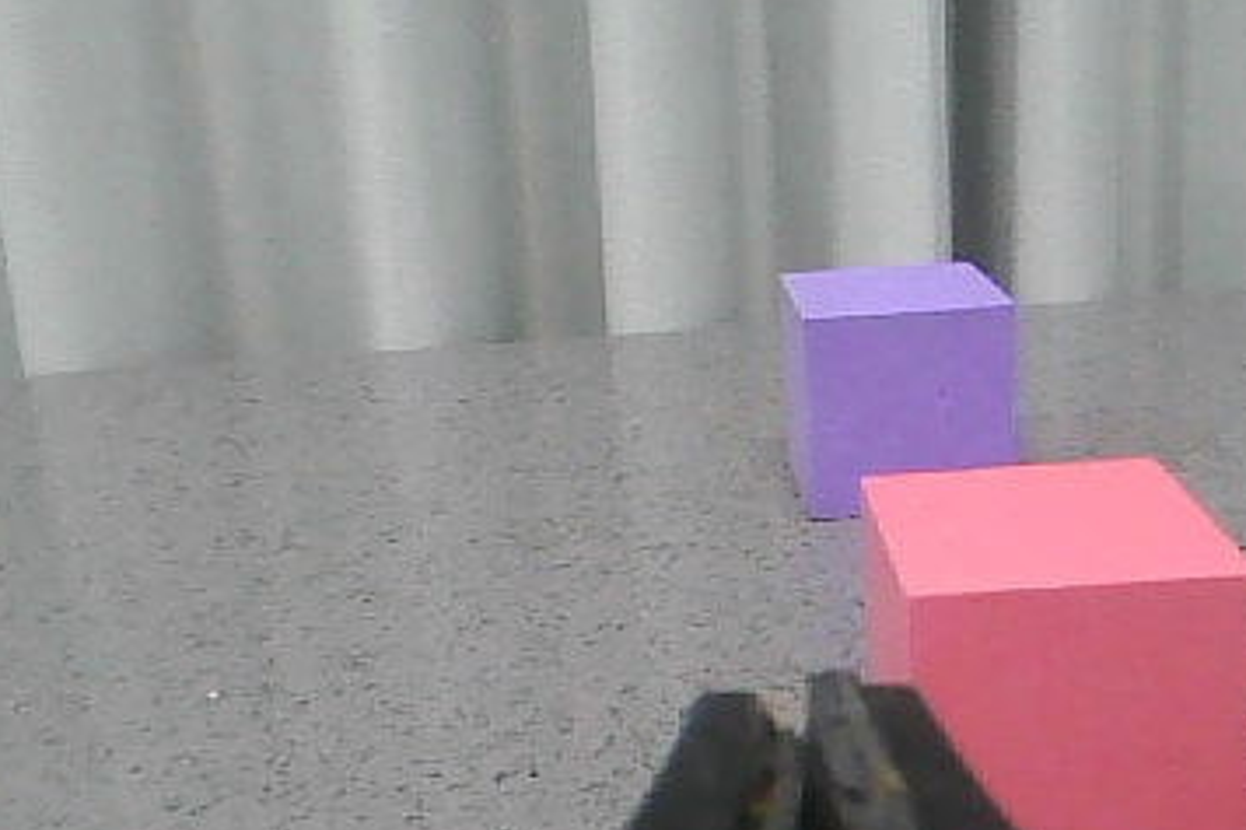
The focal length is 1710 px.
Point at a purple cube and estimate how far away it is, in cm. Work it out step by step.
Position in the image: (901, 351)
Edge pixels: (789, 395), (1016, 382)
Span in pixels = √((1016 − 789)² + (395 − 382)²) = 227 px
Physical span ≈ 6.5 cm
Distance = focal length × physical span / span in pixels = 1710 × 6.5 / 227 = 49.0 cm
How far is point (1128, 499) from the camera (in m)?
0.32
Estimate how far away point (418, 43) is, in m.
0.68
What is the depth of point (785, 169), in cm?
73.6
